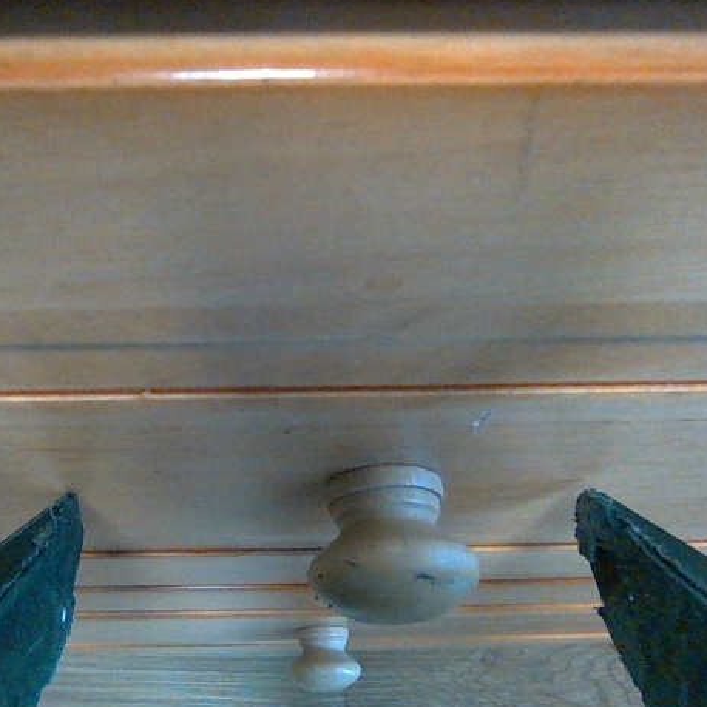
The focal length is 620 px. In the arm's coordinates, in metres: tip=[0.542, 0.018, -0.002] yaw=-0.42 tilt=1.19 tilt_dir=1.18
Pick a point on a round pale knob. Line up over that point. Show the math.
Round pale knob: pixel (324, 669)
Spot straight below the gripper: (317, 505)
Offset right in the picture ≈ 0.006 m
Offset up in the picture ≈ 0.005 m (measured in the arm's xy plane; from this camera angle, the point appears below the landing spot)
Picture right, in the arm's axes = (cos(yaw), sin(yaw)) = (cos(-0.42), sin(-0.42)) = (0.913, -0.408)
Picture up, in the arm's axes = (-sin(yaw), cos(yaw)) = (0.408, 0.913)
Move = offset right × picture right + offset up × picture up = 0.006 × (0.913, -0.408) + 0.005 × (0.408, 0.913) = (0.008, 0.002) m
Goal = tip + move = (0.542, 0.018) + (0.008, 0.002) = (0.550, 0.020) m
Length of the move = √(0.008² + 0.002²) = 0.008 m
Lined up to begin with (within 0.02 m)? 0.008 < 0.02, so yes
